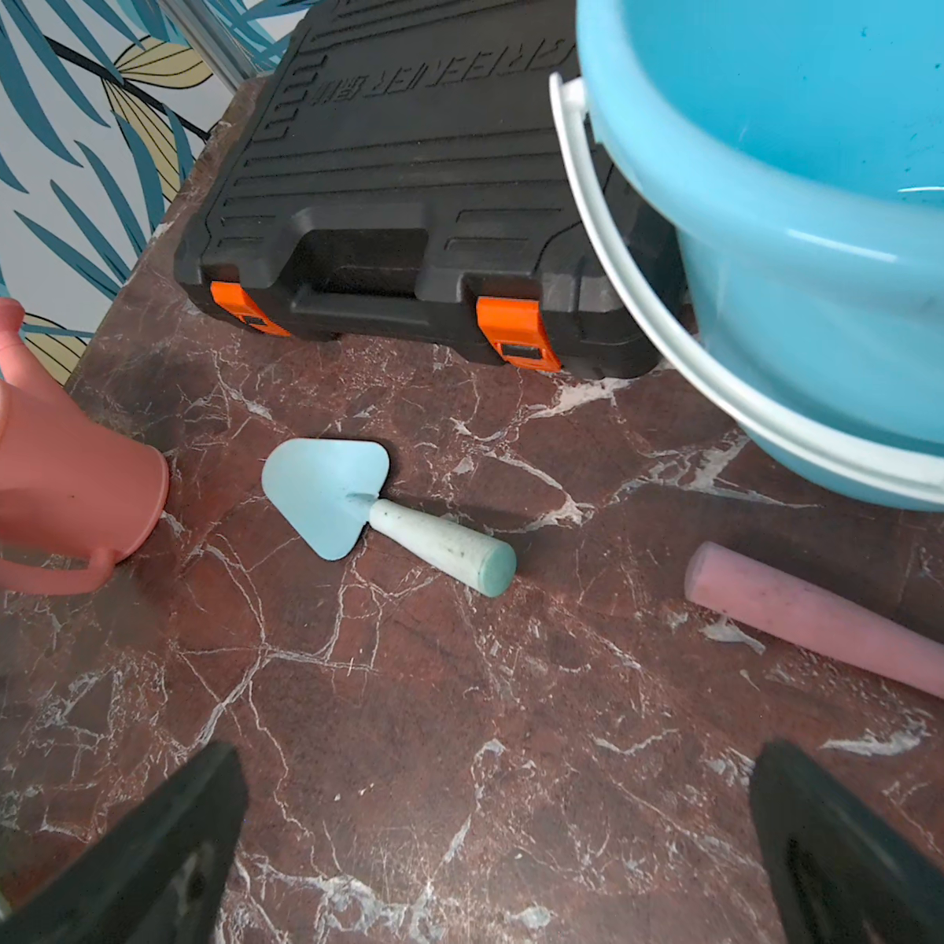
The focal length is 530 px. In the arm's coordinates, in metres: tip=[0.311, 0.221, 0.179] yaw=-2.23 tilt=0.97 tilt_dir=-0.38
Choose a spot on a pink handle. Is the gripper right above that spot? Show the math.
Pink handle: at (740, 588)
Where the gripper would land: (637, 755)
Error right in the picture ≈ 0.052 m
Error up in the picture ≈ 0.058 m
Picture right, in the arm's axes = (cos(yaw), sin(yaw)) = (cos(-2.23), sin(-2.23)) = (-0.612, -0.790)
Picture up, in the arm's axes = (-sin(yaw), cos(yaw)) = (0.790, -0.612)
Move = error right * picture right + error up * picture up = 0.052 * (-0.612, -0.790) + 0.058 * (0.790, -0.612) = (0.014, -0.077) m
New position = tip + move = (0.311, 0.221) + (0.014, -0.077) = (0.325, 0.144) m
Length of the move = sqrt(0.014^2 + (-0.077)^2) = 0.078 m
Lined up (within 0.02 m)? 0.078 >= 0.02, so no
